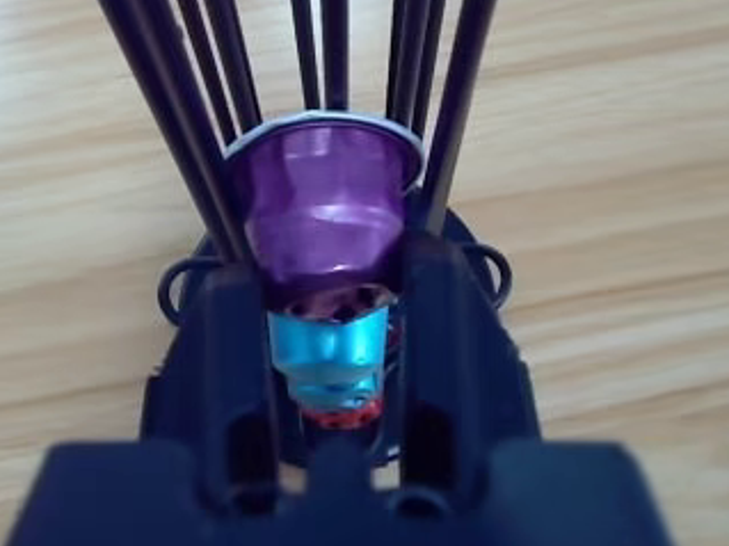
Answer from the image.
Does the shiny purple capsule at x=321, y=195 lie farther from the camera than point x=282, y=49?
No.
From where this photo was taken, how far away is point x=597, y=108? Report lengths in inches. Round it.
11 in.
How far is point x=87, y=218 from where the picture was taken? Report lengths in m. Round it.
0.25 m.
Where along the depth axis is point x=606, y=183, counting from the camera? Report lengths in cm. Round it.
26 cm.
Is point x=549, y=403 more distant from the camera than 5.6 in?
Yes.
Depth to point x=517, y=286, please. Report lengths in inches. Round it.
10 in.
